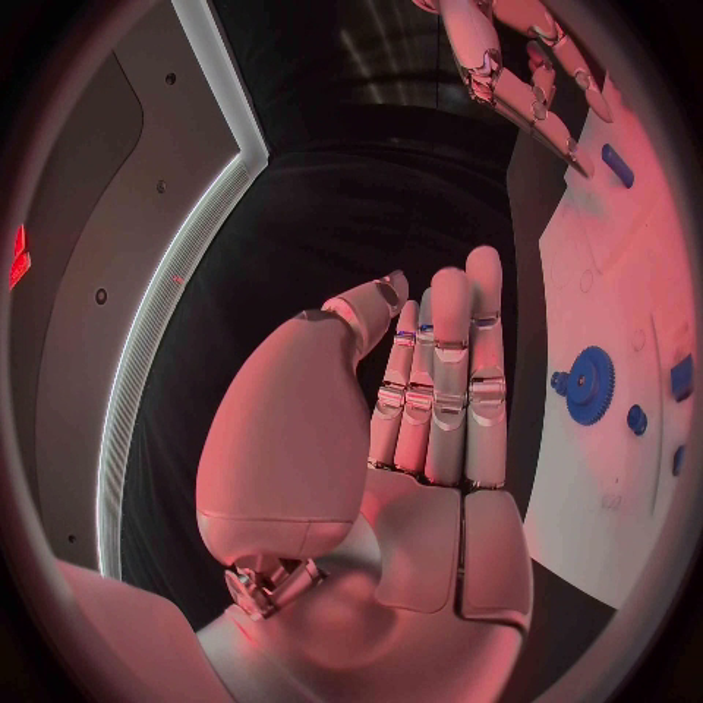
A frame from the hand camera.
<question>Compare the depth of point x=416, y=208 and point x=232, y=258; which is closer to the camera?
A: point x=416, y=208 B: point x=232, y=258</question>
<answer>A</answer>
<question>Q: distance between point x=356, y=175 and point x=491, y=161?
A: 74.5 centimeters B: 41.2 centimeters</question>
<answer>A</answer>
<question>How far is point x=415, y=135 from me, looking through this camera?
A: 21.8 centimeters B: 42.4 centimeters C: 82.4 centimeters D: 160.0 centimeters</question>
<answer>C</answer>
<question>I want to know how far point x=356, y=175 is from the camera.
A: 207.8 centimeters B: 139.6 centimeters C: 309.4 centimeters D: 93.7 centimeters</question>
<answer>D</answer>
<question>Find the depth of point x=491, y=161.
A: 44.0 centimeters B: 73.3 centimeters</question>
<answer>B</answer>
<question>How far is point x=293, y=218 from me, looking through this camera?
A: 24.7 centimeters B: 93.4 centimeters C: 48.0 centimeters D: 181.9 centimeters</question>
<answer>B</answer>
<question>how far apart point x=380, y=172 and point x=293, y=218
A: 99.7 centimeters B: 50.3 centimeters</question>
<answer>B</answer>
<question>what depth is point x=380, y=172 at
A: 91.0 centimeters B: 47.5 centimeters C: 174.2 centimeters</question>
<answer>A</answer>
